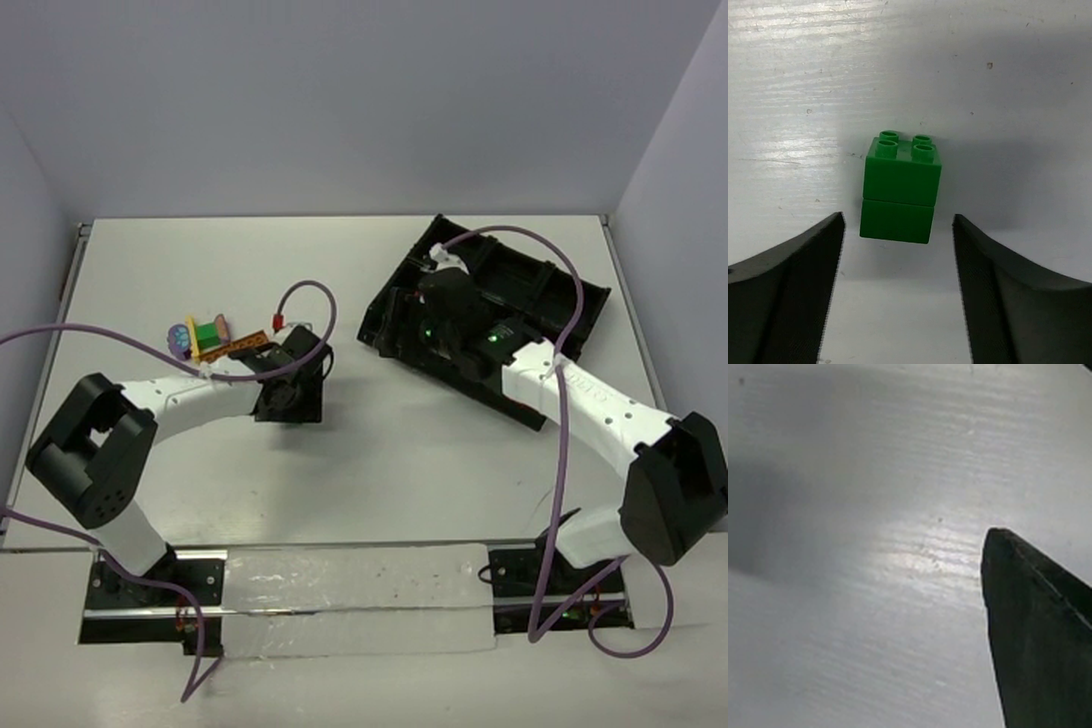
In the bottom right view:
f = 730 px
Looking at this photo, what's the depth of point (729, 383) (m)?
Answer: About 0.317 m from the camera.
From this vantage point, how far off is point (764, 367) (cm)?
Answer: 30.9 cm from the camera.
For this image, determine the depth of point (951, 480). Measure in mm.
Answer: Depth: 291 mm.
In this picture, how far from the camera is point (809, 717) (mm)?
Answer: 338 mm.
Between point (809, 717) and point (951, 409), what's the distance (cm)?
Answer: It's about 15.4 cm.
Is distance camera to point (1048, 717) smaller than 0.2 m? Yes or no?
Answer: yes
